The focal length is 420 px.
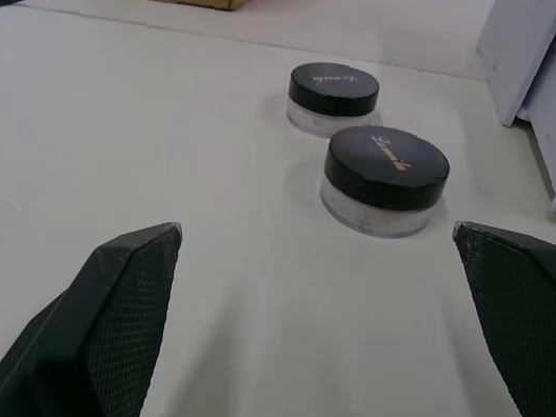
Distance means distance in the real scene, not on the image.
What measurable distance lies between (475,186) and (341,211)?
3.18 inches

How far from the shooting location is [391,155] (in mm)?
178

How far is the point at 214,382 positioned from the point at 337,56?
30.0 centimetres

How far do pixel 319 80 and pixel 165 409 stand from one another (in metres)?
0.188

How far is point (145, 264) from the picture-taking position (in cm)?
7.9

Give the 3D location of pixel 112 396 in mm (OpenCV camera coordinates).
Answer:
(-26, 29, 65)

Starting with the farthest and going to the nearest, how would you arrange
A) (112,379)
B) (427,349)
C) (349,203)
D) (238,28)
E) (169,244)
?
1. (238,28)
2. (349,203)
3. (427,349)
4. (169,244)
5. (112,379)

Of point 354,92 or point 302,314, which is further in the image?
point 354,92

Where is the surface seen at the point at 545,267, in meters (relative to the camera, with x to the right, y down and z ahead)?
(0.047, 0.010, 0.072)

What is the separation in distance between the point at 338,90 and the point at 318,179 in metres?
0.060

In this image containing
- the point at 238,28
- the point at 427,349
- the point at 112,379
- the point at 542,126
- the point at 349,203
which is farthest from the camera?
the point at 238,28

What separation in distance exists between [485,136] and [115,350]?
25.7 centimetres

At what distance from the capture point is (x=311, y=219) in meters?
0.180

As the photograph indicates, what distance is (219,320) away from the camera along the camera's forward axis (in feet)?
0.447

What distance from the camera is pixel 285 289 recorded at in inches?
5.84

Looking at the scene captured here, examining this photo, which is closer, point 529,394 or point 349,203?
point 529,394

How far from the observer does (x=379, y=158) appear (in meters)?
0.175

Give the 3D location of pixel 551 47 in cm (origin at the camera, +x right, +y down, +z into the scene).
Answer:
(16.6, -9.7, 24.2)

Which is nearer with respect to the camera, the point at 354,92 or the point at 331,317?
the point at 331,317

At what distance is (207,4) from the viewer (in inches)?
16.22

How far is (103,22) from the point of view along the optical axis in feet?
1.192

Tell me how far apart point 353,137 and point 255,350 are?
0.105 meters

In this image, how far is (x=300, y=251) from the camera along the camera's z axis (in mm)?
164
